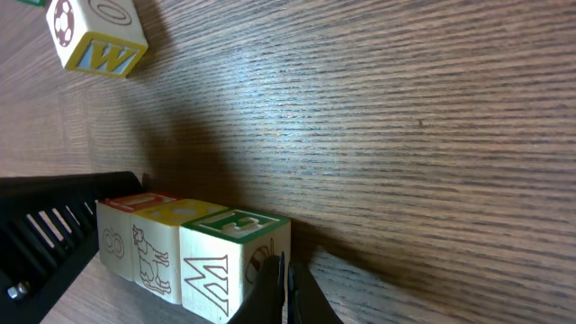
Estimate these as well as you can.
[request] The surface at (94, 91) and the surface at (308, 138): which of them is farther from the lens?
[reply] The surface at (94, 91), by depth.
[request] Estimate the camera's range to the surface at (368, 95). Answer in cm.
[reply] Approximately 9.1 cm.
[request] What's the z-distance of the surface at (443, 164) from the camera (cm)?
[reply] It's roughly 8.2 cm from the lens.
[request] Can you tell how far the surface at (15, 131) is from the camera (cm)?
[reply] 26.4 cm from the camera.
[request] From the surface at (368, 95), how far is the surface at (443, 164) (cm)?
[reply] They're about 3.0 cm apart.
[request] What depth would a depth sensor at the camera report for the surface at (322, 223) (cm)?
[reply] Close to 10.4 cm.
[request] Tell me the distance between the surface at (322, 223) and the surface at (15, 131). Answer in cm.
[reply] roughly 30.8 cm
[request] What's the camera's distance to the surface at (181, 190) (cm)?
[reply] I'd estimate 14.4 cm.
